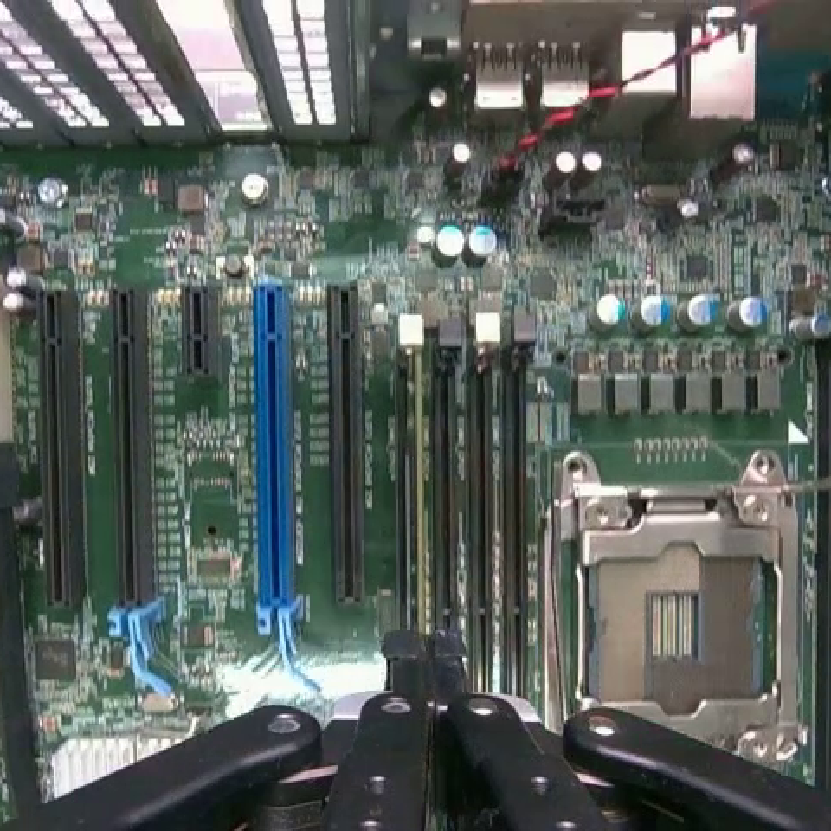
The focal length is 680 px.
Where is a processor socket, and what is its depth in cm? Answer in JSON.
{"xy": [684, 566], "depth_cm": 20.0}
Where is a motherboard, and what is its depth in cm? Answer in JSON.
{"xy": [322, 399], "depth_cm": 20.1}
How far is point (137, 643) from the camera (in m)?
0.189
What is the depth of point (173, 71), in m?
0.157
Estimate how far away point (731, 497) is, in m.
0.200
